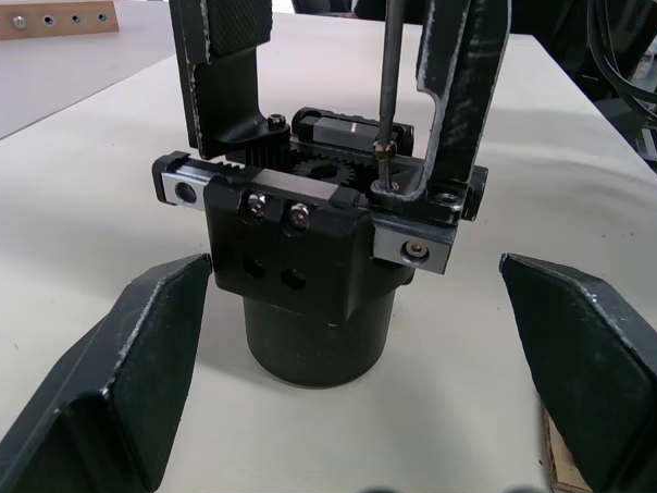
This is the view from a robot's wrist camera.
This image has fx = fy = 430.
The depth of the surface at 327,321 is 9.7 centimetres.
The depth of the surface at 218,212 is 9.3 centimetres.
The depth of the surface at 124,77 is 37.0 centimetres.
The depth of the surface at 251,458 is 11.3 centimetres.
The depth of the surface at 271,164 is 11.9 centimetres.
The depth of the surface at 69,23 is 46.5 centimetres.
